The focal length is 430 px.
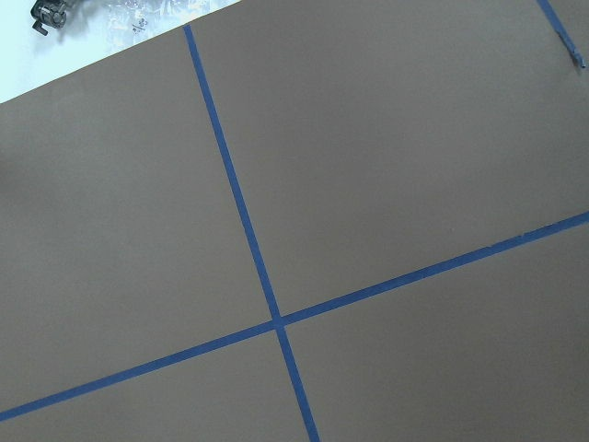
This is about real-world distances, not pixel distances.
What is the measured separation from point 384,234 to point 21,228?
17.48 inches

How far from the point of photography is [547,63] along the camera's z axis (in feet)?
1.522

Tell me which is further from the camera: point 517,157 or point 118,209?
point 118,209

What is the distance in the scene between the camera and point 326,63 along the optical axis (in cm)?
50.8

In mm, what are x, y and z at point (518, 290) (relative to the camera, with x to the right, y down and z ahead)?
(222, 67, 424)

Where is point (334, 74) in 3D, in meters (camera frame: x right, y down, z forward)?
(0.046, -0.175, 0.503)

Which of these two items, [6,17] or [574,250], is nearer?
[574,250]

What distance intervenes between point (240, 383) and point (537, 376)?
29.2cm

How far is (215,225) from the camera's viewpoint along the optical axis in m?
0.492

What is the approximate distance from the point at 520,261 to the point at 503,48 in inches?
9.38

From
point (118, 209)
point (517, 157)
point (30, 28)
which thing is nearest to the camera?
point (517, 157)

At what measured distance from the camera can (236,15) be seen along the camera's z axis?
0.542 metres

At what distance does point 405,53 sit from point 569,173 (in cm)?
21.8

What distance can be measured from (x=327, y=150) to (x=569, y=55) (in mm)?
280

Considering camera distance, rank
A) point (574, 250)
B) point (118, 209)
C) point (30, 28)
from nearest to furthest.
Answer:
1. point (574, 250)
2. point (118, 209)
3. point (30, 28)

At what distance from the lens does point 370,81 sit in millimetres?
494

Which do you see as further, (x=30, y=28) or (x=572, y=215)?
(x=30, y=28)

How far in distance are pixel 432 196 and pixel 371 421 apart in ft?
0.780

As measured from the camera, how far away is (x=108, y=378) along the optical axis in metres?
0.478

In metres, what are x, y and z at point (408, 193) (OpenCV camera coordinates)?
(0.122, -0.032, 0.461)

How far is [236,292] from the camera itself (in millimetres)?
472

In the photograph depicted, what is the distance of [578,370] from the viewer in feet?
1.317

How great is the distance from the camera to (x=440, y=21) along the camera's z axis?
1.621 ft
